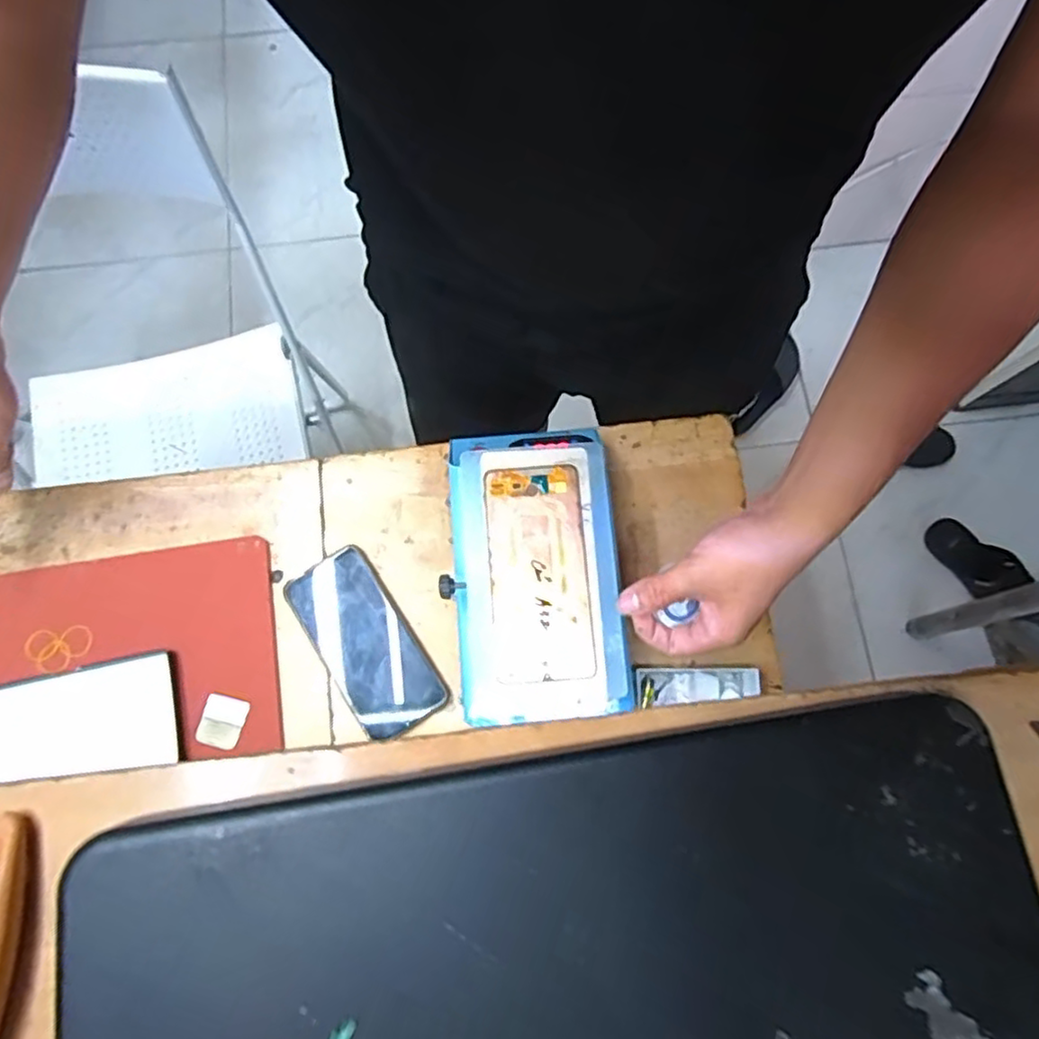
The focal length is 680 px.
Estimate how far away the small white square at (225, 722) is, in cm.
58.8
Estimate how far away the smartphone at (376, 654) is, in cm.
60.5
